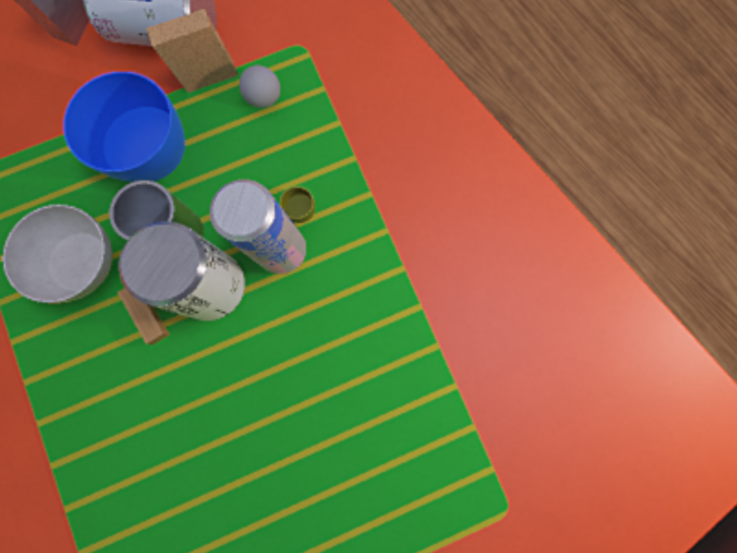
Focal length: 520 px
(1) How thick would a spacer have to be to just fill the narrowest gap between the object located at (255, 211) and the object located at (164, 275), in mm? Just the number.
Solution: 20
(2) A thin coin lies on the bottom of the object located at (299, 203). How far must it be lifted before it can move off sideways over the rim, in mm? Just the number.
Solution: 16
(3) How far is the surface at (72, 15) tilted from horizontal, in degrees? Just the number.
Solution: 90
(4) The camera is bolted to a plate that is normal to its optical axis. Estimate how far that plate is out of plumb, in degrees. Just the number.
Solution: 77
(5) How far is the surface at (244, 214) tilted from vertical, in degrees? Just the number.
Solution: 90
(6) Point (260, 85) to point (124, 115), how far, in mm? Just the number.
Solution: 163
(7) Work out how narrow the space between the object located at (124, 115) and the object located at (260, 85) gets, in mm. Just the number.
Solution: 69
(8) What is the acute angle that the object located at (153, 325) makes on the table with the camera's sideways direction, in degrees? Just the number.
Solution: 59
